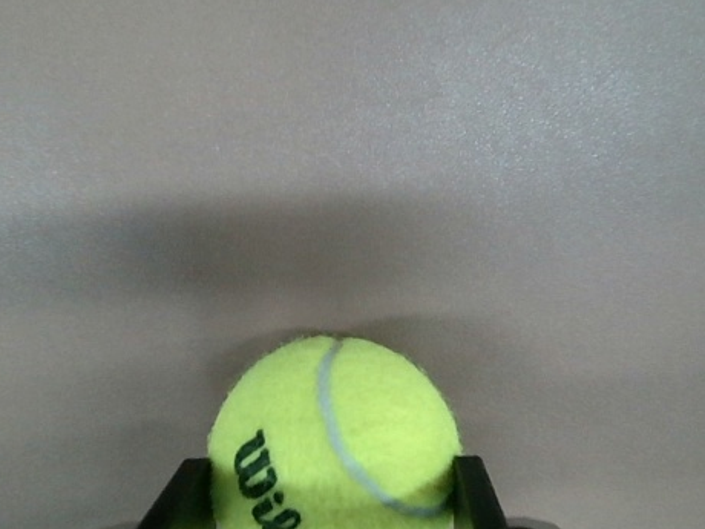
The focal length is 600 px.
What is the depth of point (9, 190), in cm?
17.8
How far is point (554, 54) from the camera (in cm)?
17.0
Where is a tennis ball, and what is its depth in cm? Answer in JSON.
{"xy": [334, 439], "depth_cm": 13.2}
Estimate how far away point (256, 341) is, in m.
0.184
